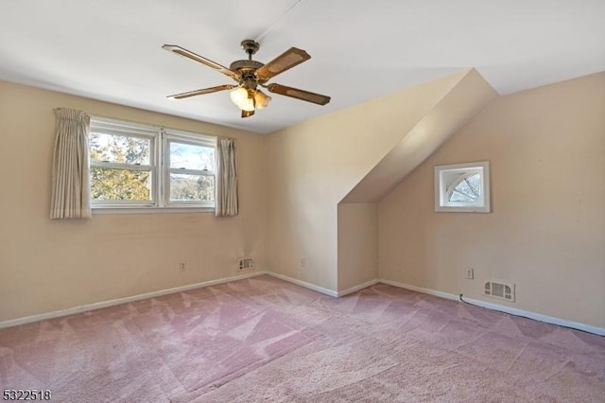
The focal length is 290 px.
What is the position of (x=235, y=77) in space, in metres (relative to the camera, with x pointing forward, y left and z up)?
(2.04, 0.47, 0.87)

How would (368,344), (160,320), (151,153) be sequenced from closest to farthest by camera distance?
(368,344) → (160,320) → (151,153)

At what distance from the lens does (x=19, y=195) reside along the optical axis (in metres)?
2.88

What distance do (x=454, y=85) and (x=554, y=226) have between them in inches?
67.2

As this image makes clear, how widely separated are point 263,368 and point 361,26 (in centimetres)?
251

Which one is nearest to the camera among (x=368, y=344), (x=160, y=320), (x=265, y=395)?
(x=265, y=395)

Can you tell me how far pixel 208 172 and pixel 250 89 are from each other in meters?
2.51

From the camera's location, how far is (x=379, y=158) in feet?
10.7

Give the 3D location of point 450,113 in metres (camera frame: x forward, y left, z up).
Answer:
(3.05, -1.56, 0.92)

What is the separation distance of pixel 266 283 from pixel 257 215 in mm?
1128

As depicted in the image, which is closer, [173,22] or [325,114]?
[173,22]

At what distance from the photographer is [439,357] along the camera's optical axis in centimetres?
227

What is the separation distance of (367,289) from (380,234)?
0.83 meters

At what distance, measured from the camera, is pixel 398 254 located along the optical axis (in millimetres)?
4121

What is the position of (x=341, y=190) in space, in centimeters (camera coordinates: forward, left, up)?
(369, -50, 14)

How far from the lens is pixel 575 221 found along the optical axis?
9.01 feet

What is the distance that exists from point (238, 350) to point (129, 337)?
3.43ft

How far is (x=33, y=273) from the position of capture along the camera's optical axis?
294 centimetres

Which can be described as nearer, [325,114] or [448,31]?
[448,31]

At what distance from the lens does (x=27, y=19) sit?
74.7 inches

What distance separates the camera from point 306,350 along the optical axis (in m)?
2.38

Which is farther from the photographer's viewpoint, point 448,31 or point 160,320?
point 160,320

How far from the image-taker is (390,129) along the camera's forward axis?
3166mm
